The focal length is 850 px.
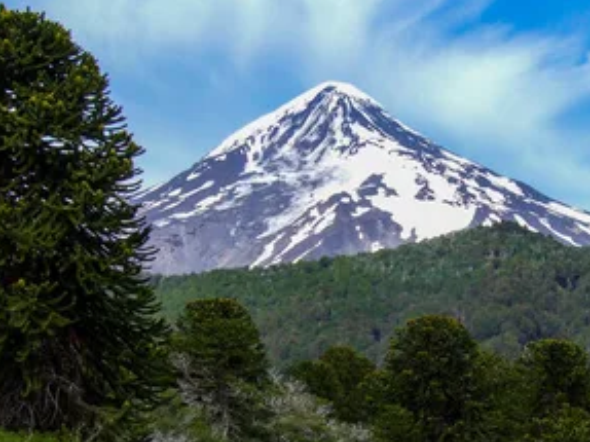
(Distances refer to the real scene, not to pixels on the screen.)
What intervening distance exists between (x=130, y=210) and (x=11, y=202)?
2.23 metres

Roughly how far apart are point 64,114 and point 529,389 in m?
30.9

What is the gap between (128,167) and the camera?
18.1 meters

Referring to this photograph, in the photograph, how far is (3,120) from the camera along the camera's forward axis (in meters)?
17.6

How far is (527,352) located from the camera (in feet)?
150

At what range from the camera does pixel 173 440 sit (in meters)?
22.3

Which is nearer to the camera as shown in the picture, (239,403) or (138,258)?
(138,258)

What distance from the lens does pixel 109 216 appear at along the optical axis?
700 inches

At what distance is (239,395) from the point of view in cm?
2808

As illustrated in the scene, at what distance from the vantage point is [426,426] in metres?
39.9

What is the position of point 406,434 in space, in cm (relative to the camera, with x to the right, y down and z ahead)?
(468, 909, 3529)

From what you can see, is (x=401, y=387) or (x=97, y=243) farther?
(x=401, y=387)

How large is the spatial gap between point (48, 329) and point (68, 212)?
227cm

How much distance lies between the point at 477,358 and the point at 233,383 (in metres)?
18.0

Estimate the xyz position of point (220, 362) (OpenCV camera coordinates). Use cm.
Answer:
(-232, 456, 2751)

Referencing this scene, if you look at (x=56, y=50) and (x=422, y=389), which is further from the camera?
(x=422, y=389)

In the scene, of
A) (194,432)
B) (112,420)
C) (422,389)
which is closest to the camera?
(112,420)

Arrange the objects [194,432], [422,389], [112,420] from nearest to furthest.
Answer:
1. [112,420]
2. [194,432]
3. [422,389]

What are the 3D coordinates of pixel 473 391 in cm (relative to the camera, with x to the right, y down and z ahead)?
(876, 840, 4066)

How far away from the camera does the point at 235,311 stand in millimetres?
35381

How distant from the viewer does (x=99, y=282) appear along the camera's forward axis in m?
17.2

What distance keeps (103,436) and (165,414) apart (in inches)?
364

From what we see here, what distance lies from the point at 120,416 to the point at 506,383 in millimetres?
35771
